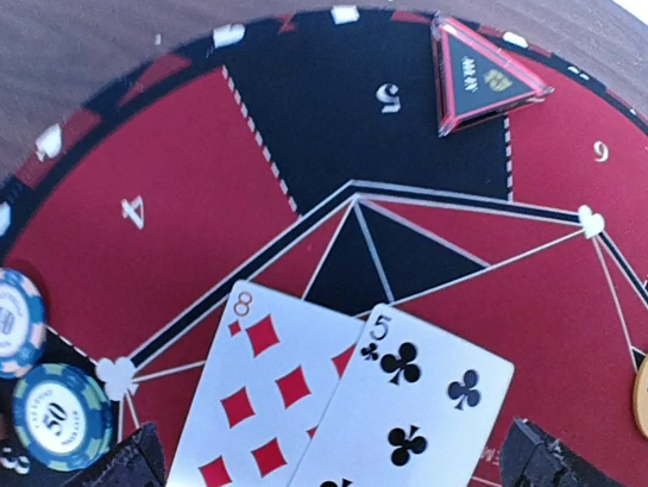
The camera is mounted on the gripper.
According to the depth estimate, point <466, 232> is 6.0 in from the camera.
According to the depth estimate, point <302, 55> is 6.5 in from the camera.
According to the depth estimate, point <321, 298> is 5.5 in from the camera.
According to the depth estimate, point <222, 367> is 5.1 in from the camera.
